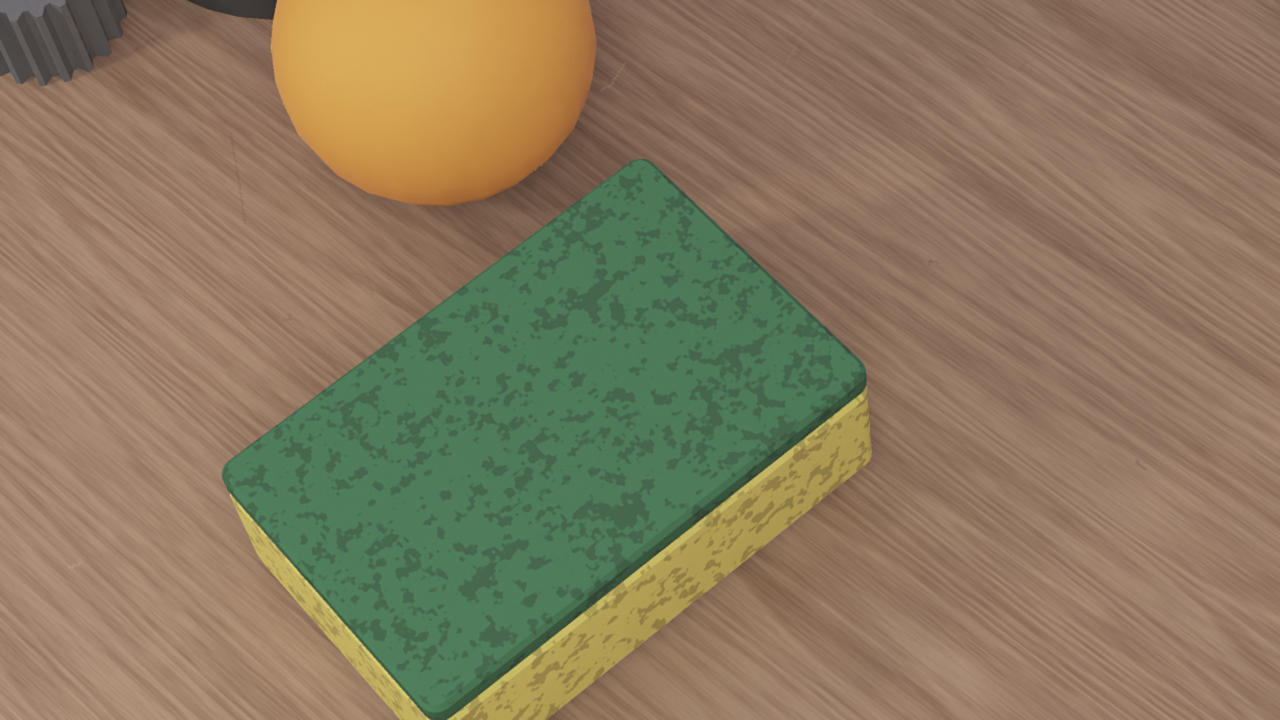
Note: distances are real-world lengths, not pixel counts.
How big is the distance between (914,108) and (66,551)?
200 millimetres

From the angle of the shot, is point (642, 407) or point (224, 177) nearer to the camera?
point (642, 407)

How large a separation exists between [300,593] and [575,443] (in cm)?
6.3

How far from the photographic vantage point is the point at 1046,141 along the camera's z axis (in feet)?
2.10

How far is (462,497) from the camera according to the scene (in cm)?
57.0

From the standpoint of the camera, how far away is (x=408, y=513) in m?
0.57

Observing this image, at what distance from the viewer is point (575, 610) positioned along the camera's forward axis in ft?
1.83

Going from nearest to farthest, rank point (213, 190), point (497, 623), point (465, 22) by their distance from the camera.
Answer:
point (497, 623), point (465, 22), point (213, 190)

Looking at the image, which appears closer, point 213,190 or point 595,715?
point 595,715

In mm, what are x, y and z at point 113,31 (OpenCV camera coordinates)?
(-117, -73, 675)

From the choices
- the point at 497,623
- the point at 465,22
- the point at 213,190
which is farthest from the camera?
the point at 213,190

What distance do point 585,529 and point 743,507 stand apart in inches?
1.29

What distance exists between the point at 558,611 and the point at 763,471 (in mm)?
49

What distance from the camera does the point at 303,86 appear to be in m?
0.61

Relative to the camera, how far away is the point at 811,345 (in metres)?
0.58

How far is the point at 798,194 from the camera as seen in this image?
0.64 m

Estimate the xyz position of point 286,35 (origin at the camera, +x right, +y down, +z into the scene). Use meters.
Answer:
(-0.071, -0.065, 0.612)

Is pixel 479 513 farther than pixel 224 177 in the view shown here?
No

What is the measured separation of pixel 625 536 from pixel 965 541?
0.241ft

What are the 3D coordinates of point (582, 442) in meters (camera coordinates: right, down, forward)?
(-0.011, 0.016, 0.573)

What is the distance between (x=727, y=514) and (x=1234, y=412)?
107mm

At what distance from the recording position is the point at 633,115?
2.143ft

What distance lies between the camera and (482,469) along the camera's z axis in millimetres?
572
